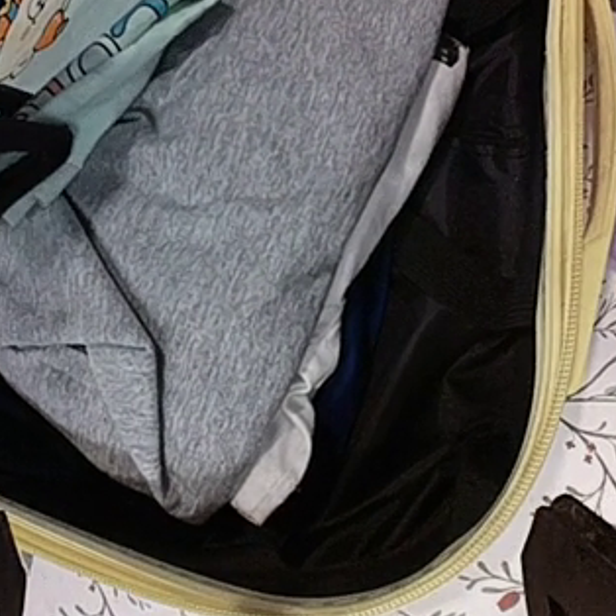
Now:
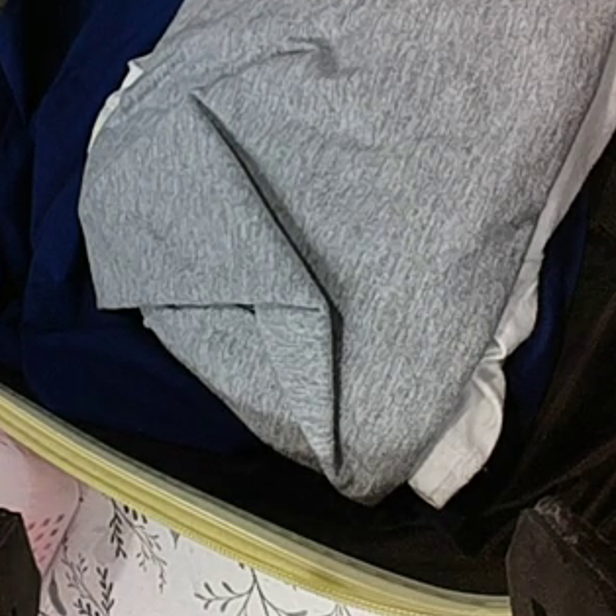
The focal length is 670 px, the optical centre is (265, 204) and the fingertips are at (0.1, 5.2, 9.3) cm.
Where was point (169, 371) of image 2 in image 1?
[14, 407]
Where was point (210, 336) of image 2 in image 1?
[49, 375]
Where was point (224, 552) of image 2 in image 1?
[76, 570]
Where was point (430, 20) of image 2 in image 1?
[241, 94]
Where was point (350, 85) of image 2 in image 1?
[169, 152]
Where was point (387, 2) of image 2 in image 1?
[205, 77]
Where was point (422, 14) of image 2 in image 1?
[235, 88]
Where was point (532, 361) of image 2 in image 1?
[339, 394]
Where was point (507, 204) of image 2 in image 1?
[304, 257]
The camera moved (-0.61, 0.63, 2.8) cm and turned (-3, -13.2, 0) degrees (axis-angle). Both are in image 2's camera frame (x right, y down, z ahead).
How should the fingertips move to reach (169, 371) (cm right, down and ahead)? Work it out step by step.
Same point in image 1: (14, 407)
Lens distortion: too large to triangulate
Estimated depth ≈ 26.9 cm
Right of the camera ≈ -3.9 cm
Down from the camera ≈ 6.9 cm
From the fingertips = (right, down, depth) − fingertips = (-3.9, 6.9, 26.9) − (0.1, 5.2, 9.3) = (-4.0, 1.7, 17.6) cm
If I closed now, would that point be between the fingertips? no
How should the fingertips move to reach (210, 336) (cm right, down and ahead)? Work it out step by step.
Same point in image 1: (49, 375)
Lens distortion: too large to triangulate
Estimated depth ≈ 23.4 cm
Right of the camera = (x − centre x) × depth ÷ focal length = (210 − 265) × 23.4 ÷ 670 = -1.9 cm
Down from the camera = (y − centre y) × depth ÷ focal length = (336 − 204) × 23.4 ÷ 670 = 4.6 cm
From the fingertips = (right, down, depth) − fingertips = (-1.9, 4.6, 23.4) − (0.1, 5.2, 9.3) = (-2.0, -0.6, 14.1) cm
If I closed now, would that point be between the fingertips? no
